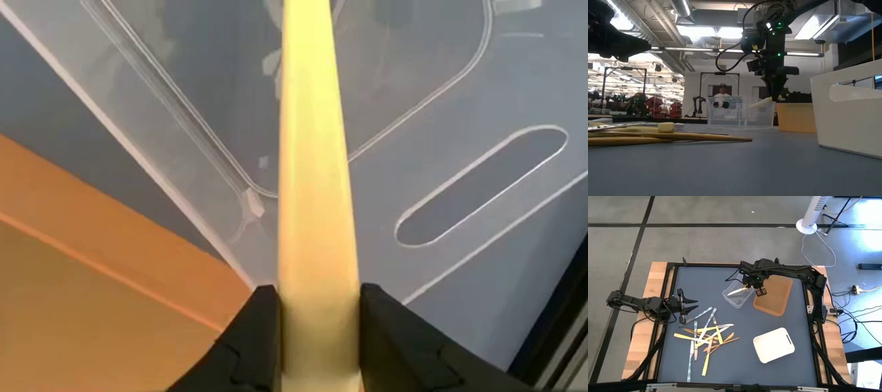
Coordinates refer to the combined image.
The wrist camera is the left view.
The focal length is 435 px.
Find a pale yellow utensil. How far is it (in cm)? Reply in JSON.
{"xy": [312, 202], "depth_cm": 9.9}
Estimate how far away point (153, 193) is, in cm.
17.8
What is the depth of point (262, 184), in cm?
18.5
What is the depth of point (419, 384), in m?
0.065
